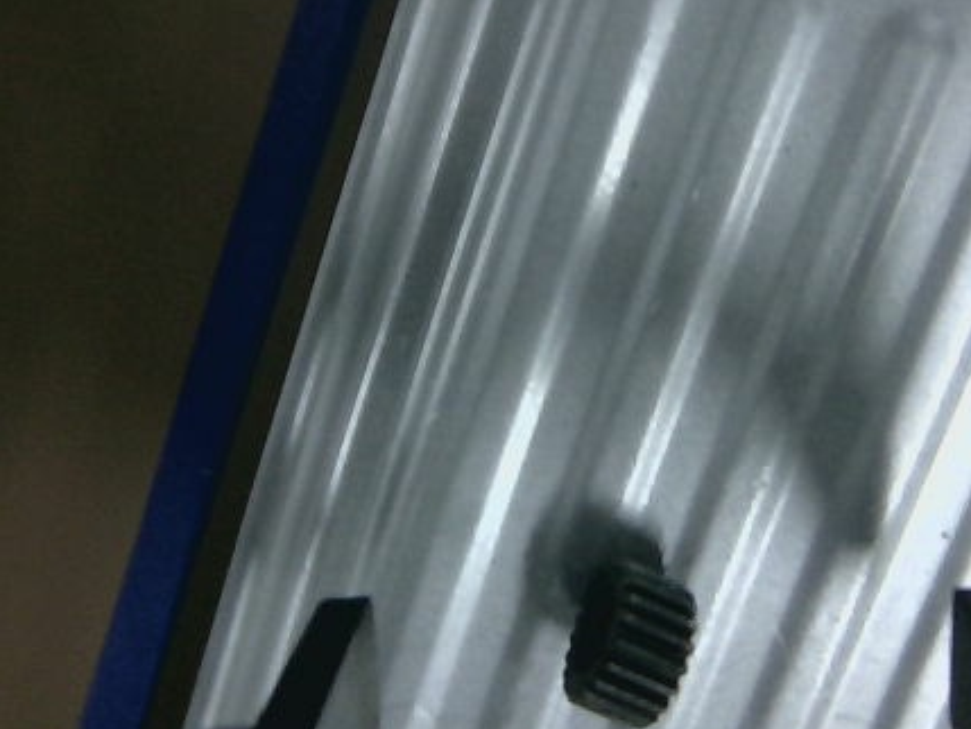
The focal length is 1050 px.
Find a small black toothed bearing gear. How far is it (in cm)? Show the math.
Pixel: (632, 635)
Edges: (610, 717), (653, 565)
Apparent size = √((653 − 610)² + (717 − 565)²) = 158 px
True size ≈ 2.3 cm
Depth = focal length × true size ÷ apparent size = 1050 × 2.3 ÷ 158 = 15.3 cm
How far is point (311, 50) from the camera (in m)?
0.155
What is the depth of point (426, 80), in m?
0.149
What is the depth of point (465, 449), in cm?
16.4
